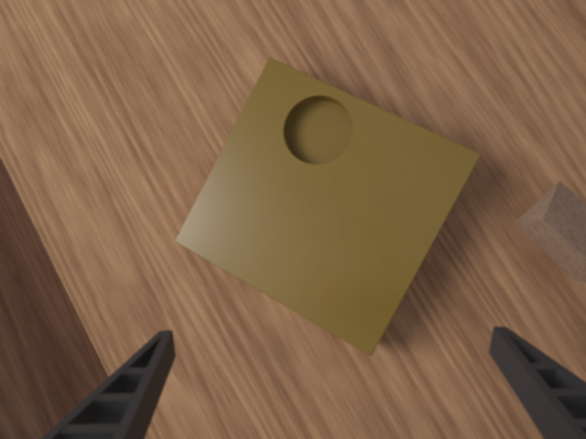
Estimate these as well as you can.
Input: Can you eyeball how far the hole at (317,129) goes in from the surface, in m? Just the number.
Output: 0.010
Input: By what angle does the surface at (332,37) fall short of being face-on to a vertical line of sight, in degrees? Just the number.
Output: 0
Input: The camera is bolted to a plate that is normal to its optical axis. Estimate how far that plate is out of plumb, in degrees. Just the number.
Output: 78
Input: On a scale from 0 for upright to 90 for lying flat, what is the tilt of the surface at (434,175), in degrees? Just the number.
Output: 90
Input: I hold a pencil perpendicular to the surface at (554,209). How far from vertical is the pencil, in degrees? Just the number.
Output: 53
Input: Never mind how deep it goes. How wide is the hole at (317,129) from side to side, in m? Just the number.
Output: 0.041
